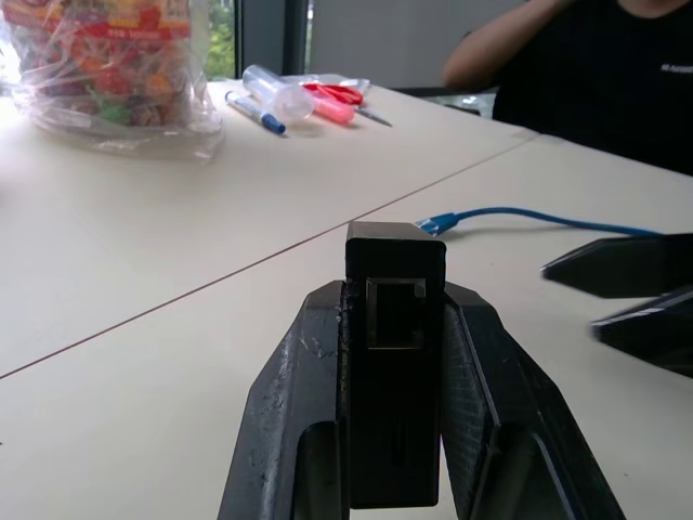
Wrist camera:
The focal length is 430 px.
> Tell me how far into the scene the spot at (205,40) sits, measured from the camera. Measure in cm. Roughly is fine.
About 39 cm.
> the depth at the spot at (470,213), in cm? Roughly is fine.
It's 32 cm away.
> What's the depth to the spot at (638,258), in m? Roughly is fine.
It's about 0.18 m away.
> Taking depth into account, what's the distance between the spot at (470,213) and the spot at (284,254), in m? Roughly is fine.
My estimate is 0.15 m.
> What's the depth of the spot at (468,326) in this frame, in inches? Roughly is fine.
About 3 in from the camera.
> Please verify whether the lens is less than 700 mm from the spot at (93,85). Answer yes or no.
Yes.
